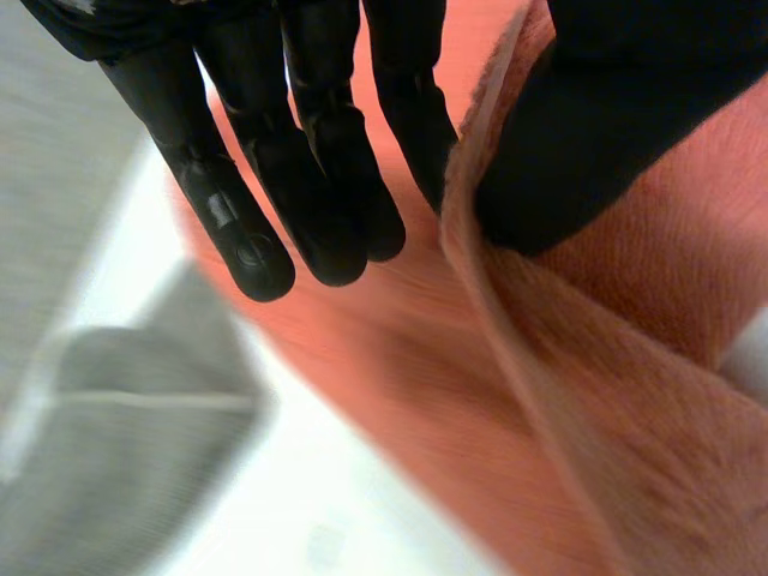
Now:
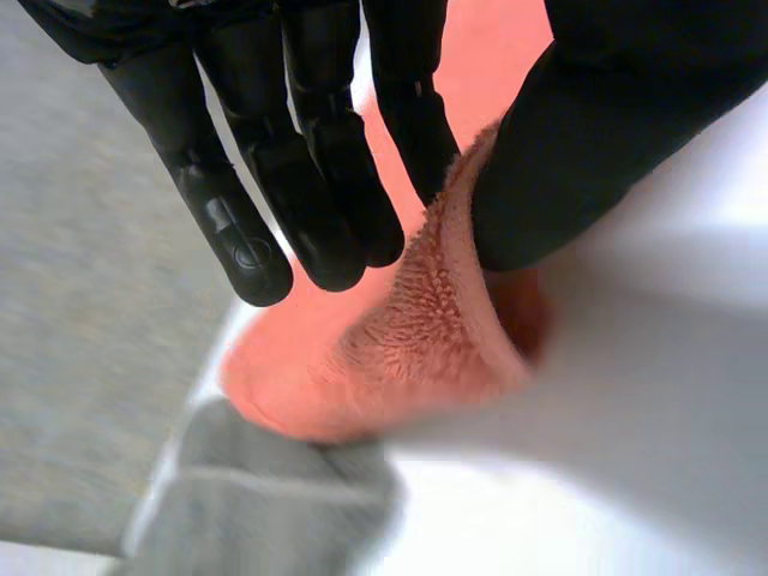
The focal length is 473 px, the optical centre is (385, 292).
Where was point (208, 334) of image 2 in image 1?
[75, 262]
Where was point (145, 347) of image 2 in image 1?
[1, 275]
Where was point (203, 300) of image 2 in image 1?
[68, 226]
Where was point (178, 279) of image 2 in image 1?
[36, 202]
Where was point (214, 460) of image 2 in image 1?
[95, 385]
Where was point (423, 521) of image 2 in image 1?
[282, 422]
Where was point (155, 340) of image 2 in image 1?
[13, 268]
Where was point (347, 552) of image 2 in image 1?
[222, 450]
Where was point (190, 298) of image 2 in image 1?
[52, 224]
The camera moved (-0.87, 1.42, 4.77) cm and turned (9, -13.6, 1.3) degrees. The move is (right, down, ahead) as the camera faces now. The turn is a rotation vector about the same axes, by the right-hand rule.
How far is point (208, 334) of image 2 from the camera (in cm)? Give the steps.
Same point in image 1: (75, 262)
Lens distortion: small
Corrected for the turn = (75, 262) rotated by (-9, 13.6, -1.3) degrees = (216, 341)
Parallax in x = 216 - 208 = 8 px, too small to triangulate
Depth by eye ≈ 63.9 cm
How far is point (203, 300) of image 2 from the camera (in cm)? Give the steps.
Same point in image 1: (68, 226)
Lens distortion: small
Corrected for the turn = (68, 226) rotated by (-9, 13.6, -1.3) degrees = (212, 309)
Parallax in x = 212 - 203 = 9 px, too small to triangulate
Depth by eye ≈ 63.3 cm
